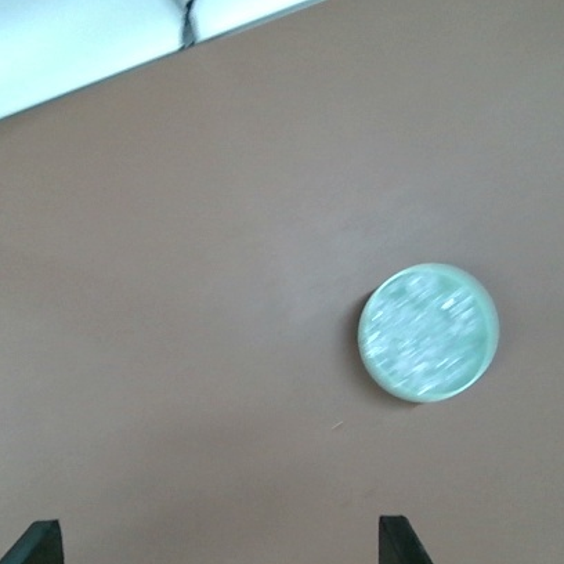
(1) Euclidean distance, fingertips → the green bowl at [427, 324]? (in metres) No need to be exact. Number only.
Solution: 0.43
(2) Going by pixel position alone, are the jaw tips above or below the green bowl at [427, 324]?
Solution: below
